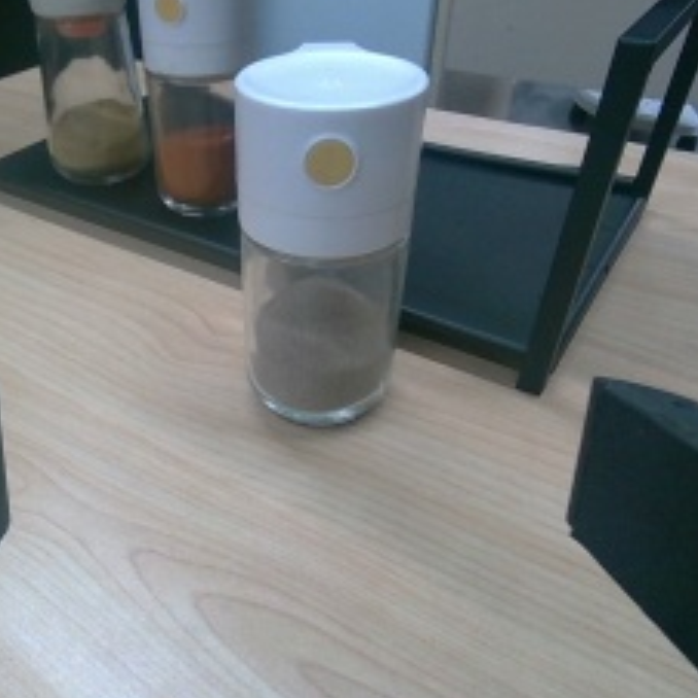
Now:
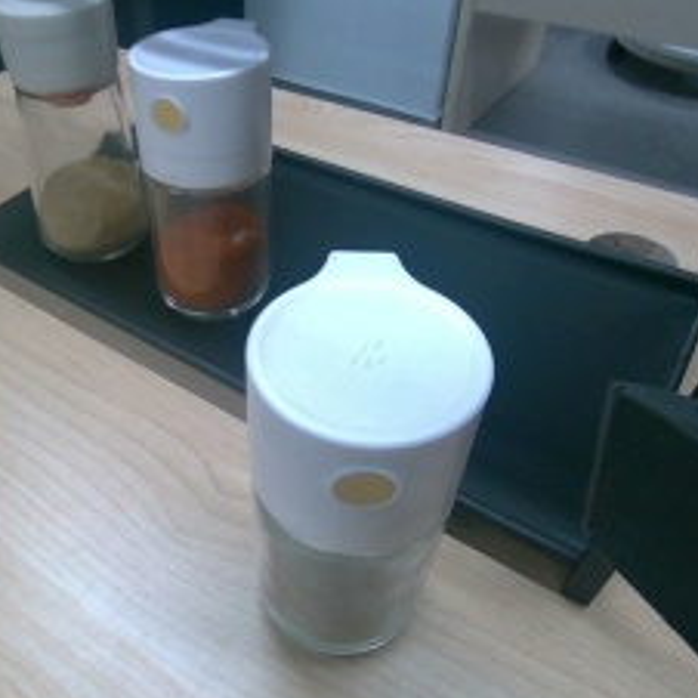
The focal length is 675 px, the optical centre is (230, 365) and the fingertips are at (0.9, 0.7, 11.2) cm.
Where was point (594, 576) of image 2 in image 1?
[541, 369]
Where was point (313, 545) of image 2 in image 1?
[290, 251]
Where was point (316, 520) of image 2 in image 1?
[293, 218]
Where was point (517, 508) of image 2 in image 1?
[470, 318]
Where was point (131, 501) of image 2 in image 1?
[133, 341]
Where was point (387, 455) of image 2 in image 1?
[347, 119]
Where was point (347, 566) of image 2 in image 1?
[321, 289]
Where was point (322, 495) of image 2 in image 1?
[297, 178]
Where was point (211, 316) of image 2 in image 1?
[204, 214]
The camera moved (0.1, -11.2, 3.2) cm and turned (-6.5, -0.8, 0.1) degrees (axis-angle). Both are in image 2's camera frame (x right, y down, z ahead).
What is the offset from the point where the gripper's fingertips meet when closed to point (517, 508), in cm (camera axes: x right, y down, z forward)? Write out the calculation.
In image 1: (470, 318)
Lens distortion: small
With the camera's turn undone = (470, 318) rotated by (6.5, 0.8, -0.1) degrees = (484, 239)
Shift in y = 239 - 508 = -269 px
Pixels from centre = 239 - 365 = -126 px
Depth = (focal length × move down - pixels from centre × move ahead) / shift = (675 × (-11.2) - (-126) × 3.2) / (-269) = (-7560 - (-403.2)) / (-269) = -7156.8 / (-269) = 26.6 cm
Right of the camera = (x - centre x) × depth / focal length = (517 - 230) × 26.6 / 675 = 11.3 cm
Down from the camera = (y - centre y) × depth / focal length = (508 - 365) × 26.6 / 675 = 5.6 cm
From the fingertips = (right, down, depth) - fingertips = (11.3, 5.6, 26.6) - (0.9, 0.7, 11.2) = (10.4, 4.9, 15.4) cm
If I closed now, would that point be between the fingertips? no
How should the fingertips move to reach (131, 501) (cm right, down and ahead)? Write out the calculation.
In image 1: (133, 341)
Lens distortion: small
With the camera's turn undone = (133, 341) rotated by (6.5, 0.8, -0.1) degrees = (142, 264)
Shift in y = 264 - 501 = -237 px
Pixels from centre = 264 - 365 = -101 px
Depth = (focal length × move down - pixels from centre × move ahead) / shift = (675 × (-11.2) - (-101) × 3.2) / (-237) = (-7560 - (-323.2)) / (-237) = -7236.8 / (-237) = 30.5 cm
Right of the camera = (x - centre x) × depth / focal length = (131 - 230) × 30.5 / 675 = -4.5 cm
Down from the camera = (y - centre y) × depth / focal length = (501 - 365) × 30.5 / 675 = 6.1 cm
From the fingertips = (right, down, depth) - fingertips = (-4.5, 6.1, 30.5) - (0.9, 0.7, 11.2) = (-5.4, 5.4, 19.3) cm
If I closed now, would that point be between the fingertips? no
